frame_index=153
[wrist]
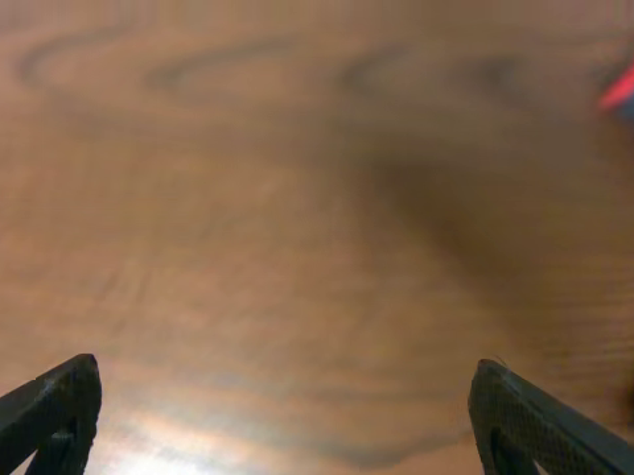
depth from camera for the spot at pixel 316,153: Approx. 288 mm
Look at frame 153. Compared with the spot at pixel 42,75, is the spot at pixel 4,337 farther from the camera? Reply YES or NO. NO
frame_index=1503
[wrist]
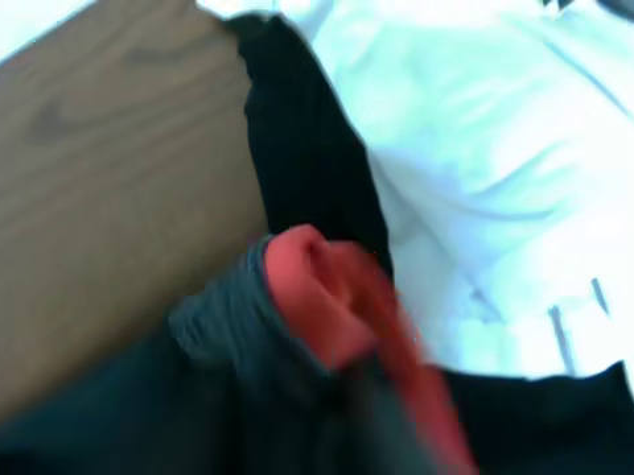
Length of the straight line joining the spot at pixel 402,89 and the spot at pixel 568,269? Approx. 95 mm
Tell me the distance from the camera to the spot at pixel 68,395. Approx. 198 mm
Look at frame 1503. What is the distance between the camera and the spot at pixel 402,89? Approx. 184 mm
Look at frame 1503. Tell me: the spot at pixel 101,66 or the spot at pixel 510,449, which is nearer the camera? The spot at pixel 510,449
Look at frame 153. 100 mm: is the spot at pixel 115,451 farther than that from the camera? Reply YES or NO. YES
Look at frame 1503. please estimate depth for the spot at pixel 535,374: Approx. 153 mm
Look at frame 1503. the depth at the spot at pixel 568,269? Approx. 144 mm
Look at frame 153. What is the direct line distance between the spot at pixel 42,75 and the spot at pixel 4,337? Approx. 187 mm
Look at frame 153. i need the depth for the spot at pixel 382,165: Approx. 287 mm
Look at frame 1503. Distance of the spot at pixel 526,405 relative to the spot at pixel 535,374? Approx. 14 mm
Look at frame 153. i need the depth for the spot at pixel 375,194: Approx. 283 mm
